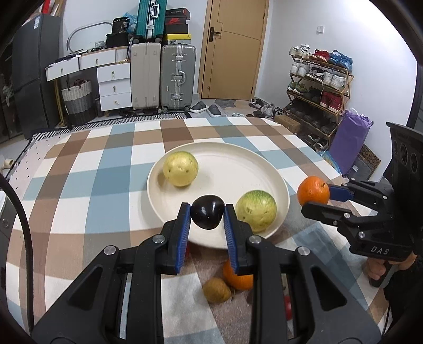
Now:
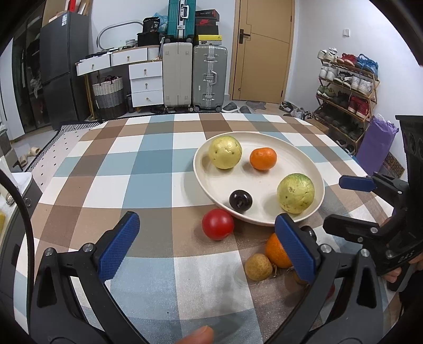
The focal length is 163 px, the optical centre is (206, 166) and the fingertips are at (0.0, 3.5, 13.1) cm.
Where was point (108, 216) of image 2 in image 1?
[73, 241]
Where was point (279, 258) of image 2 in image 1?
[235, 281]
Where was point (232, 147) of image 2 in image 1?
[186, 164]
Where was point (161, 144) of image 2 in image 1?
[120, 159]
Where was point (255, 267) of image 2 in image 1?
[212, 291]
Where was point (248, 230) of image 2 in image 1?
[207, 251]
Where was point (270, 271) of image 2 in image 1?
[228, 295]
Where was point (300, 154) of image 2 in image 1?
[263, 162]
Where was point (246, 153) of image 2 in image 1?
[206, 165]
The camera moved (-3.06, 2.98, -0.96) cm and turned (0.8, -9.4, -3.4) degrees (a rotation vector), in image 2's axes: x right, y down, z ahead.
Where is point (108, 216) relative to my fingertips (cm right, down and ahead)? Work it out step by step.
Match in image 1: (73, 241)
Lens distortion: too large to triangulate
Depth: about 19.6 cm
Right of the camera: about -14.2 cm
Down from the camera: about 7.2 cm
Offset = (right, down, depth) - fingertips = (-14.2, 7.2, 19.6) - (0.0, 3.5, 13.1) = (-14.2, 3.7, 6.5) cm
Between the fingers? no
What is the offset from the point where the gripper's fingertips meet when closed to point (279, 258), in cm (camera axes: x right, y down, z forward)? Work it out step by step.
Match in image 1: (235, 281)
Lens distortion: too large to triangulate
Depth: about 13.6 cm
Right of the camera: about 7.5 cm
Down from the camera: about 9.5 cm
Offset = (right, down, depth) - fingertips = (7.5, 9.5, 13.6) - (0.0, 3.5, 13.1) = (7.5, 6.0, 0.5) cm
Between the fingers? no
